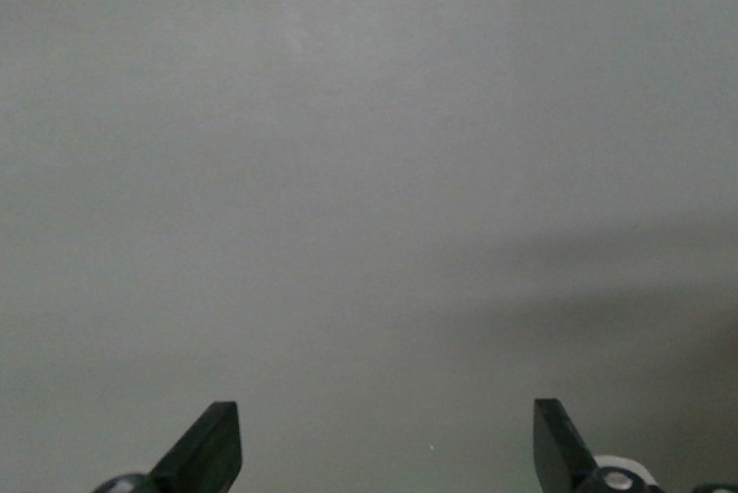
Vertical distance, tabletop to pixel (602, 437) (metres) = 0.000
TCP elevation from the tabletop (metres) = 0.380
